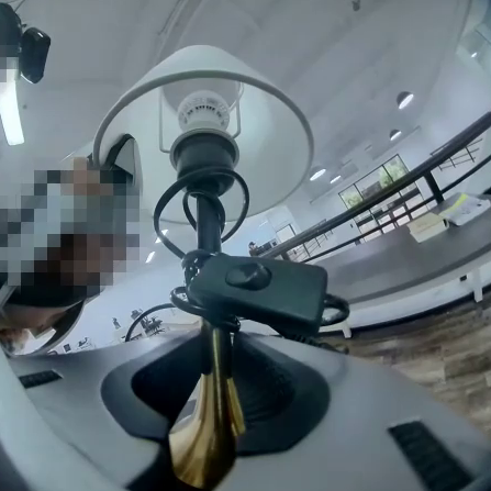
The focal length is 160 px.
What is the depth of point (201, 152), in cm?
13.2
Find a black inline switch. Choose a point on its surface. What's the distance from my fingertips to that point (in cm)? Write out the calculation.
Where the fingertips would meet: pixel (212, 319), depth ~ 10.7 cm
Black inline switch: pixel (255, 277), depth ~ 9.1 cm
Ahead = object depth - fingertip depth = 9.1 - 10.7 = -1.6 cm
Right of the fingertips ~ 2.5 cm
Down from the fingertips ~ -3.3 cm
Straight-line distance = sqrt(ahead**2 + right**2 + down**2) = sqrt((-1.6)**2 + 2.5**2 + (-3.3)**2) = 4.4 cm
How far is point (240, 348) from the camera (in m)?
0.09
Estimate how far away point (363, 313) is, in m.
1.16
